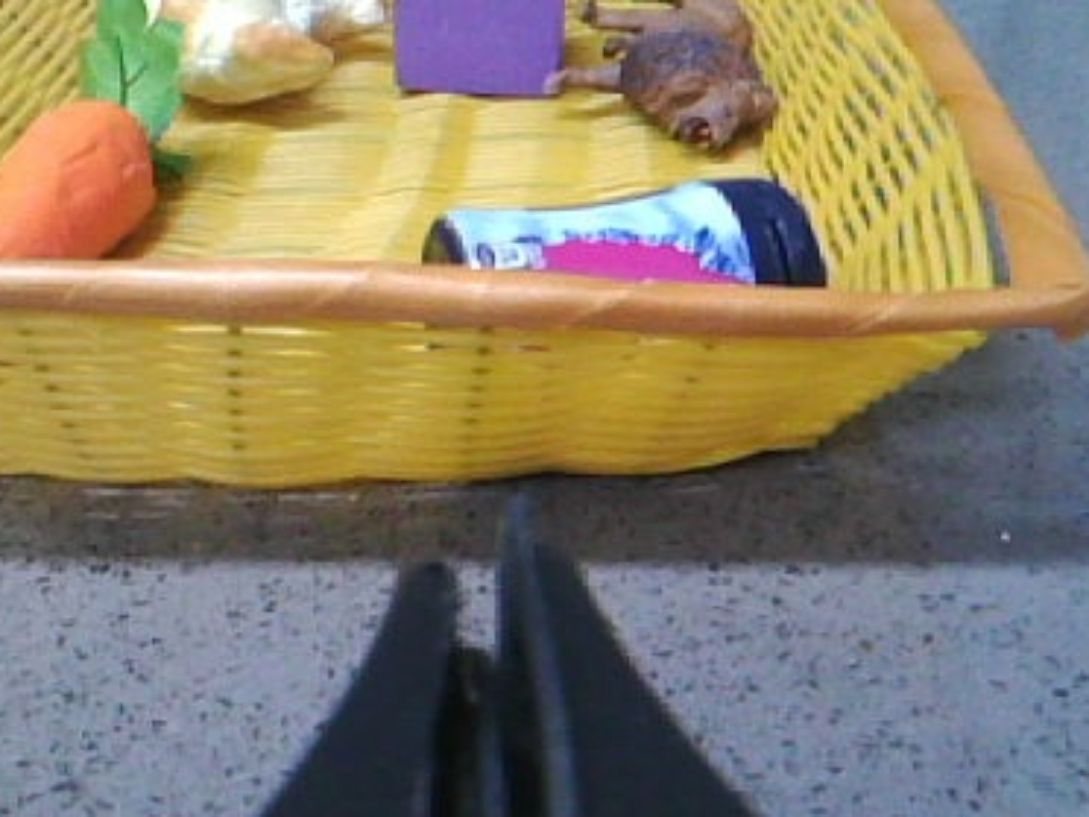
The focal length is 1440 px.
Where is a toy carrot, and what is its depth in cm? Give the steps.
Location: (71, 185)
Endpoints: (42, 114), (153, 179)
Apparent span = √((153 - 42)² + (179 - 114)²) = 129 px
Actual span ≈ 3.6 cm
Depth = focal length · actual span / apparent span = 1440 · 3.6 / 129 = 40.2 cm
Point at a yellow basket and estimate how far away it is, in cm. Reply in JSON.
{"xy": [273, 341], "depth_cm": 25.4}
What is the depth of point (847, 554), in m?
0.281
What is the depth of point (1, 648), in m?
0.263
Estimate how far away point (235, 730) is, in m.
0.242
